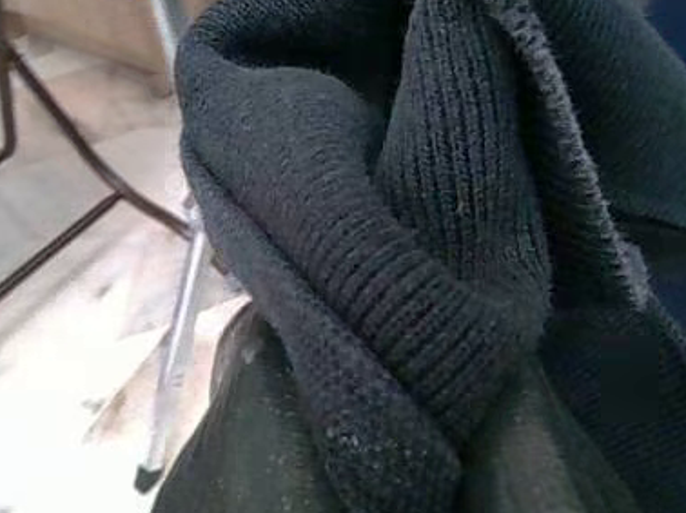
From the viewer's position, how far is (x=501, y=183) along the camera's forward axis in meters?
0.070

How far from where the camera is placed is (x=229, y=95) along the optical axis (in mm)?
83

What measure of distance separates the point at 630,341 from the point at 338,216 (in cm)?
4.8

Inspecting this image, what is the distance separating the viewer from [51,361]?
99.7cm

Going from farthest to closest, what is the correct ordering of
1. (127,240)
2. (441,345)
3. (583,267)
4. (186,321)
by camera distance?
1. (127,240)
2. (186,321)
3. (583,267)
4. (441,345)

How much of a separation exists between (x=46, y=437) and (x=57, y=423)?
0.023 metres

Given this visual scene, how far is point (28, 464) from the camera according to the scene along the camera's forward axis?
0.886 metres

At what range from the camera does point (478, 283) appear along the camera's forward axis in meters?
0.067

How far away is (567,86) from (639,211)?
0.022 meters

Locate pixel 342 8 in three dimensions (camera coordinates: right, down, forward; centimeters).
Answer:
(0.0, -2.9, 8.7)

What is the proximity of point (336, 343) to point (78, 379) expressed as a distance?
38.98 inches

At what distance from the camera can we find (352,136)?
0.075 m

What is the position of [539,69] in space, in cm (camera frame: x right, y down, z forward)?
(1.9, -1.8, 7.2)

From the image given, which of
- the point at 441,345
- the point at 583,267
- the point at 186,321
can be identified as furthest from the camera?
the point at 186,321

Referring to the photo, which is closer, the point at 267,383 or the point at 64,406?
the point at 267,383

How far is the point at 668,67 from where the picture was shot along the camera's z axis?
0.291 feet

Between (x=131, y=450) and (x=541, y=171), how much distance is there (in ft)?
2.932

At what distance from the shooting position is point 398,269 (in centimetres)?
6.2

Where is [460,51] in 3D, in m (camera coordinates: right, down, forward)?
(0.011, -0.020, 0.072)

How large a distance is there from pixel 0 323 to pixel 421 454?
1.124 metres

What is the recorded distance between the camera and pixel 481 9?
72 mm

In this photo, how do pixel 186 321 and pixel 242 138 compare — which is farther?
pixel 186 321
